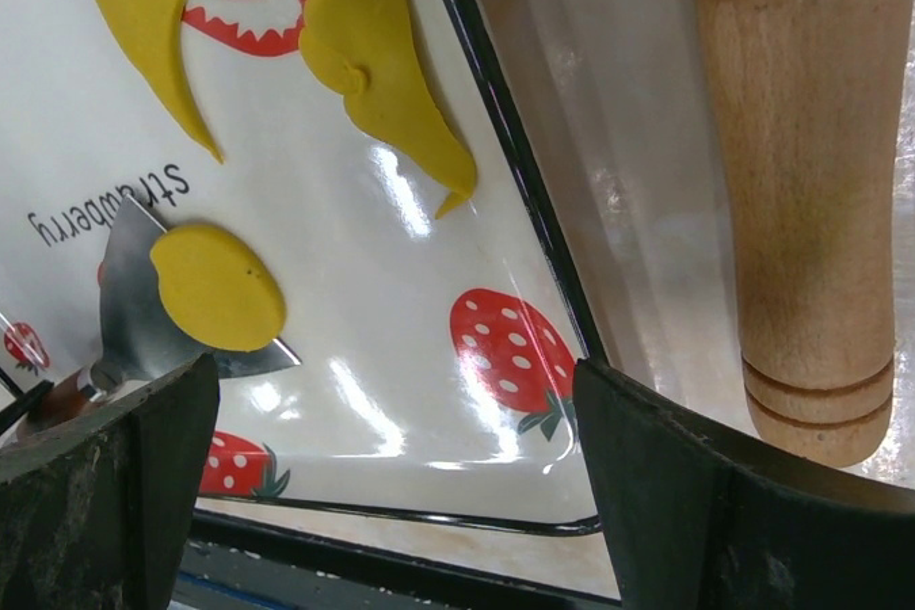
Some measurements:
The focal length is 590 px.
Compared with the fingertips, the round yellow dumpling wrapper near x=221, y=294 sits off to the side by 69 millimetres left.
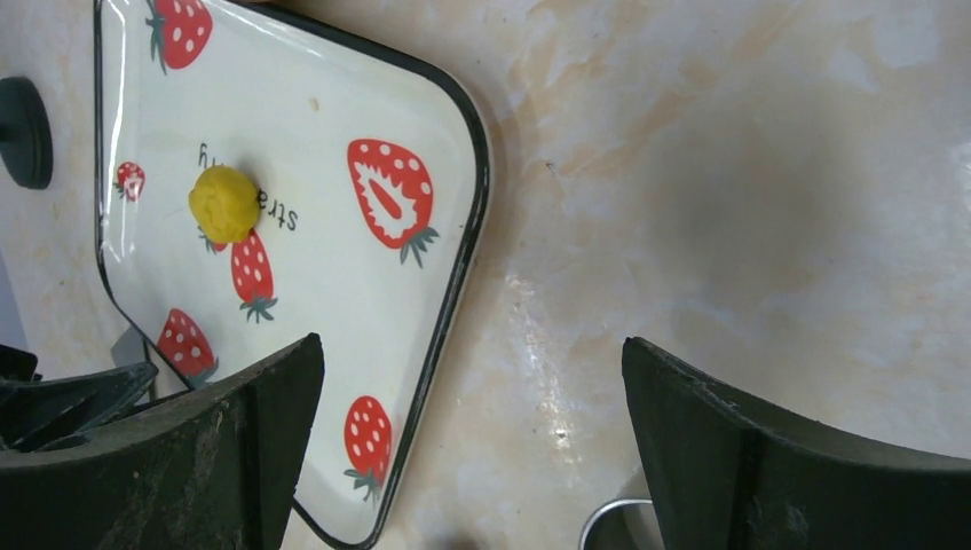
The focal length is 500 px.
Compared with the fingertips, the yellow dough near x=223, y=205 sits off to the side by 145 millimetres left.
